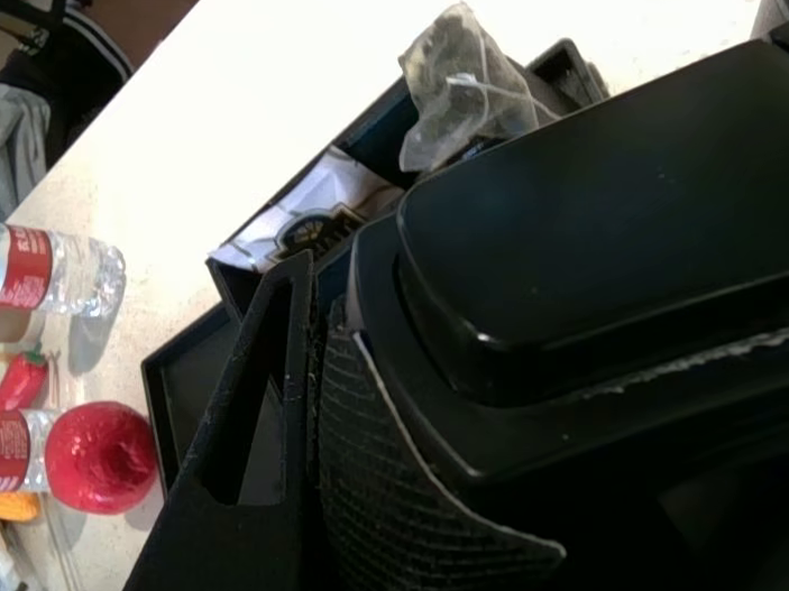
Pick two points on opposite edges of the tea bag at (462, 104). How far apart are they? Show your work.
True size ~ 5.1 cm
Endpoints: (400, 168), (508, 57)
Size in pixels = sqrt((508 - 400)**2 + (168 - 57)**2) = 155 px
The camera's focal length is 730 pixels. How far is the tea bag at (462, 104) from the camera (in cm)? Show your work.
Depth = focal length * true size / size in pixels = 730 * 5.1 / 155 = 24.0 cm
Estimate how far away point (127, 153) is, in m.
0.603
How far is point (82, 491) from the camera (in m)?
0.490
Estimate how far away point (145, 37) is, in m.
1.184
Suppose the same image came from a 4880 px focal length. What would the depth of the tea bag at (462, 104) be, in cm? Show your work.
Depth = focal length * true size / size in pixels = 4880 * 5.1 / 155 = 160.6 cm
